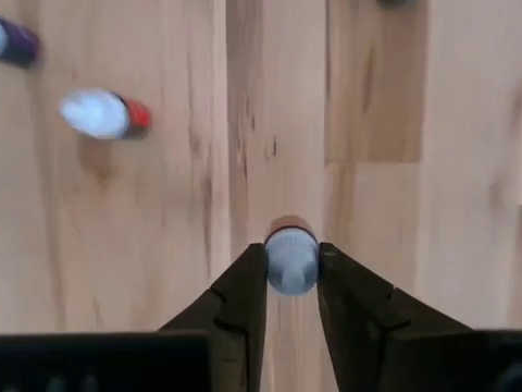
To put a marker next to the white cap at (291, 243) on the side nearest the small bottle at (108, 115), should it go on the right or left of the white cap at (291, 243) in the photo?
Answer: left
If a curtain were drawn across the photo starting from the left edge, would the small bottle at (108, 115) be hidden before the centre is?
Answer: yes
